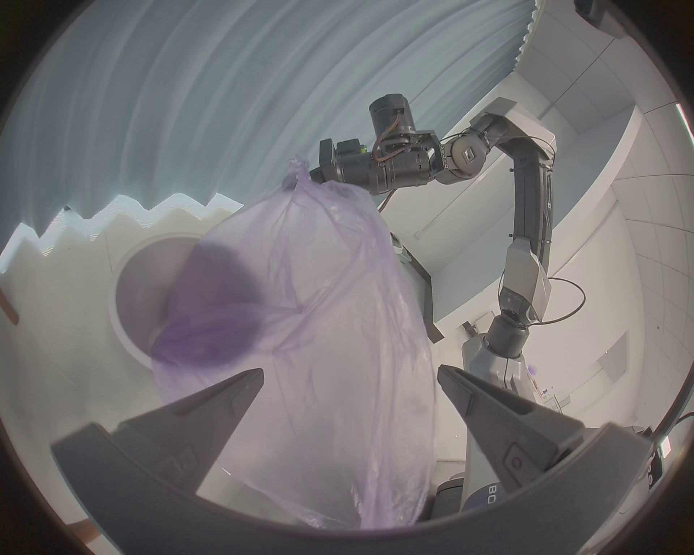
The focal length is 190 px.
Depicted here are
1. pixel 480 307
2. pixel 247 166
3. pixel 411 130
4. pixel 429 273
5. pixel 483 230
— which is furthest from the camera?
pixel 429 273

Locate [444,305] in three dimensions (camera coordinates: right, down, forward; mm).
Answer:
(711, 198, 1257)

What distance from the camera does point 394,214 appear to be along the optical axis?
205.0 centimetres

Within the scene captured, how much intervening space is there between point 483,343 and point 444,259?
1905 mm

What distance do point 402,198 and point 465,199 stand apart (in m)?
0.689

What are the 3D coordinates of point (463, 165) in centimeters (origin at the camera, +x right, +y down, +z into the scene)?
(14.6, -14.0, 18.9)

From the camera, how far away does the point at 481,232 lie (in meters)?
1.732

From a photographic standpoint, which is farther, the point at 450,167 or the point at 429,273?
the point at 429,273

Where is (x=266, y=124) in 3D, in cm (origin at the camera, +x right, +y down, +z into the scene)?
(-28.5, -54.2, 51.4)

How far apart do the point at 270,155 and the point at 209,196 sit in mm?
280

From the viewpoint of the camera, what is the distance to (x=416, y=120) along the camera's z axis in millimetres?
1025

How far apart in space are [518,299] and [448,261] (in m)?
1.928

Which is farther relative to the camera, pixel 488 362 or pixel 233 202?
pixel 233 202

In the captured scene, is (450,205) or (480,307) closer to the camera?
(480,307)

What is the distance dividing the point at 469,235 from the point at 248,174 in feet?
6.861

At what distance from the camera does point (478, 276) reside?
3.832ft

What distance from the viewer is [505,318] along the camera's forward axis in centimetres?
29.5

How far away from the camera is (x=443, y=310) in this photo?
1205 mm

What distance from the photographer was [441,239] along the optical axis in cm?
194.5

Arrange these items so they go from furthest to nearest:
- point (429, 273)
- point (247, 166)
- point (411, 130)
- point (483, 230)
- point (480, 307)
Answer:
point (429, 273), point (483, 230), point (480, 307), point (247, 166), point (411, 130)

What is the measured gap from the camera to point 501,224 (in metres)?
1.485

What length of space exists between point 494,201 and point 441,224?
2.125 ft

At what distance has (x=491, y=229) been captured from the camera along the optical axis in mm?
1600
